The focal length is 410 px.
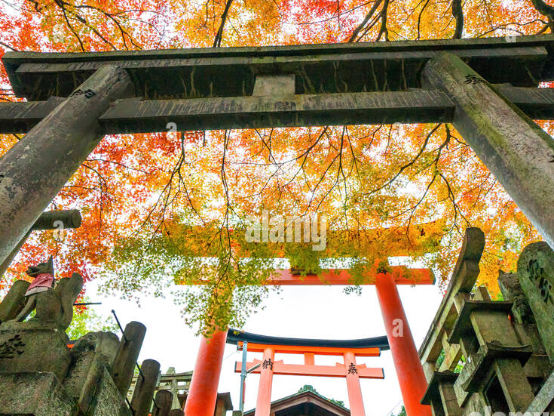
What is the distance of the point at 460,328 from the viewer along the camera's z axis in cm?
564

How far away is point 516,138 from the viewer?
11.5ft

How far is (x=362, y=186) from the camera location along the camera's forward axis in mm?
8199

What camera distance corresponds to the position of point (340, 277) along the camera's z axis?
16.3m

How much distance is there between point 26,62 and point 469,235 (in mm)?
6240

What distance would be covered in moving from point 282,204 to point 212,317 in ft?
8.73

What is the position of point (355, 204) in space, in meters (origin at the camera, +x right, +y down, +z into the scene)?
(1.58, -0.03, 8.21)

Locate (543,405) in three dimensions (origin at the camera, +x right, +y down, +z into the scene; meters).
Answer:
(2.47, 1.82, 3.51)

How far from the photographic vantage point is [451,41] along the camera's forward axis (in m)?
5.06

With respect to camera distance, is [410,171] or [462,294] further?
[410,171]

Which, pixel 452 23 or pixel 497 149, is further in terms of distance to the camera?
pixel 452 23

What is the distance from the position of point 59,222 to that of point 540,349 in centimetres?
677

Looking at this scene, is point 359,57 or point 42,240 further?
point 42,240

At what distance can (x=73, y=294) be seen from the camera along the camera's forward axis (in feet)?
14.1

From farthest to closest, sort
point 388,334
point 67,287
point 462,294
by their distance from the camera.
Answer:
1. point 388,334
2. point 462,294
3. point 67,287

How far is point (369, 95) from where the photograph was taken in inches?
180

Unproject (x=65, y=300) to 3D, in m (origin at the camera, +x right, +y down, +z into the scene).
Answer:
(-2.16, 0.96, 4.15)

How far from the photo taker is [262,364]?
1851cm

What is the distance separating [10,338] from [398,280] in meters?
14.2

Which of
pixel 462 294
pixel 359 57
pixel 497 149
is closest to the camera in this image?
pixel 497 149

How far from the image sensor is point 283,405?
19969 mm

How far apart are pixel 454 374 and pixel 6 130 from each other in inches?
273

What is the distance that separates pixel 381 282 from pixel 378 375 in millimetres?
7405
